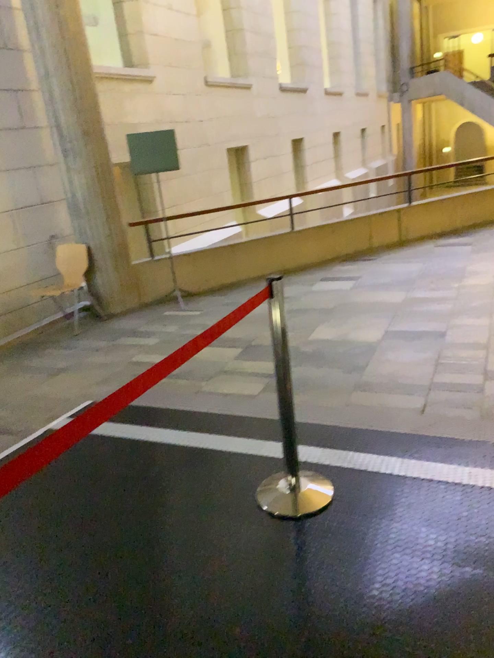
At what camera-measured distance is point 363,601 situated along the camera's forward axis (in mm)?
1824

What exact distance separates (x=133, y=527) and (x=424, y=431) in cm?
156

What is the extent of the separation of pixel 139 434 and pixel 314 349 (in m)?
1.61

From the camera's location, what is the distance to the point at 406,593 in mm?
1836

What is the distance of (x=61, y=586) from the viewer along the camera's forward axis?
204 centimetres

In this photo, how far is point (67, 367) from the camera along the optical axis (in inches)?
179

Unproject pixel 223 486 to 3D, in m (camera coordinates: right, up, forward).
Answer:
(-0.10, -0.78, 2.61)

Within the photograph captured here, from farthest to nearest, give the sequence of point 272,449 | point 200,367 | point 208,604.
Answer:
point 200,367 → point 272,449 → point 208,604

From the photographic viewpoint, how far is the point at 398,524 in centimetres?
219

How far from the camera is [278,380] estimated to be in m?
2.29

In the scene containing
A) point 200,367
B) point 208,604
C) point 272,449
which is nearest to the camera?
point 208,604

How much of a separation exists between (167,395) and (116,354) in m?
1.16

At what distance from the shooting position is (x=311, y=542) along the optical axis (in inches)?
84.5

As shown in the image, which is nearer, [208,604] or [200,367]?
[208,604]

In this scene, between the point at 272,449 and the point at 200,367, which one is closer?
the point at 272,449

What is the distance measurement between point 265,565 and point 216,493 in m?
0.56

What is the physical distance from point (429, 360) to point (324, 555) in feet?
6.89

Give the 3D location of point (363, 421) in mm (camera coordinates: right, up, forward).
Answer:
(664, -567, 3111)

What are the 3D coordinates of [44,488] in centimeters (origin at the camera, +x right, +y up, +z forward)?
(-101, -83, 273)

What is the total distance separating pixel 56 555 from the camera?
222cm

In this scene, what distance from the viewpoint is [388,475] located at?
2547 mm

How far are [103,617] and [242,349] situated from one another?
2.78 m
